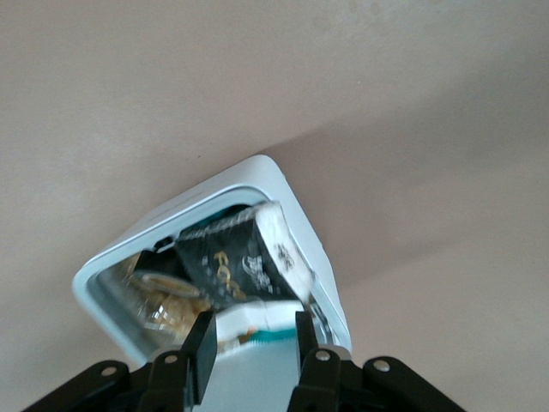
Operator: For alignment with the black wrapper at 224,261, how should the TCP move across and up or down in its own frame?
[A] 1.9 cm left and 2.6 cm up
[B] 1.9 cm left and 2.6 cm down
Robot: A
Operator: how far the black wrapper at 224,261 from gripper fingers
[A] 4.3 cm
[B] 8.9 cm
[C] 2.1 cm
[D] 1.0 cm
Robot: A
